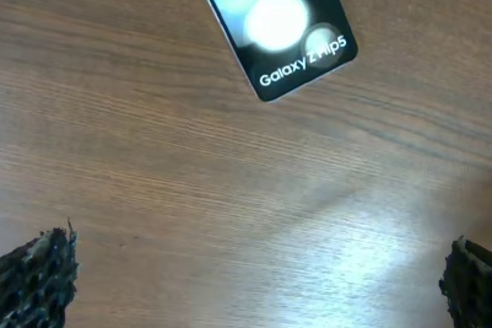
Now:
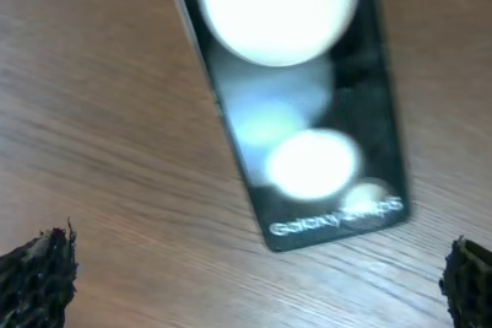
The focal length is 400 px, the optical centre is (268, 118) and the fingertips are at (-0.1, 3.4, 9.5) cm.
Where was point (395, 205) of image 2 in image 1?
[341, 43]
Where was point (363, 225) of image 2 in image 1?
[323, 64]
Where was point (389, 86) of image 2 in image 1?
out of view
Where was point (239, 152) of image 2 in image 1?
[224, 21]
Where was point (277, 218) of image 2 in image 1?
[262, 71]
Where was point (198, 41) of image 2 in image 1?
out of view
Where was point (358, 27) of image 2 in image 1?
out of view
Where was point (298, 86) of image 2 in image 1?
out of view
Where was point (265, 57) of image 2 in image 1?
out of view
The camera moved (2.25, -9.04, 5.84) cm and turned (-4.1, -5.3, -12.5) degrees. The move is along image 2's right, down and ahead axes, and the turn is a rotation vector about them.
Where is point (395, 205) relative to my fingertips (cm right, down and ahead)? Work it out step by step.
Same point in image 1: (341, 43)
Lens distortion: small
Without the rotation = (341, 43) rotated by (4.1, 5.3, 12.5) degrees = (400, 34)
Parallax in y = 34 - 205 = -171 px
Pixels from centre = 34 - 118 = -84 px
Depth = (focal length · move down - pixels from centre · move ahead) / parallax = (400 · (-9.04) - (-84) · 5.84) / (-171) = (-3616 - (-490.56)) / (-171) = -3125.44 / (-171) = 18.3 cm
Right of the camera = (x - centre x) · depth / focal length = (395 - 268) · 18.3 / 400 = 5.8 cm
Down from the camera = (y - centre y) · depth / focal length = (205 - 118) · 18.3 / 400 = 4.0 cm
Offset = (right, down, depth) - fingertips = (5.8, 4.0, 18.3) - (-0.1, 3.4, 9.5) = (5.9, 0.6, 8.8) cm
Between the fingers? no
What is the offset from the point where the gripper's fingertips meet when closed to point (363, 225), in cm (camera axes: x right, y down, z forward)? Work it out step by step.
Same point in image 1: (323, 64)
Lens distortion: small
Without the rotation = (323, 64) rotated by (4.1, 5.3, 12.5) degrees = (376, 51)
Parallax in y = 51 - 225 = -174 px
Pixels from centre = 51 - 118 = -67 px
Depth = (focal length · move down - pixels from centre · move ahead) / parallax = (400 · (-9.04) - (-67) · 5.84) / (-174) = (-3616 - (-391.28)) / (-174) = -3224.72 / (-174) = 18.5 cm
Right of the camera = (x - centre x) · depth / focal length = (363 - 268) · 18.5 / 400 = 4.4 cm
Down from the camera = (y - centre y) · depth / focal length = (225 - 118) · 18.5 / 400 = 4.9 cm
Offset = (right, down, depth) - fingertips = (4.4, 4.9, 18.5) - (-0.1, 3.4, 9.5) = (4.5, 1.5, 9.0) cm
Between the fingers? no
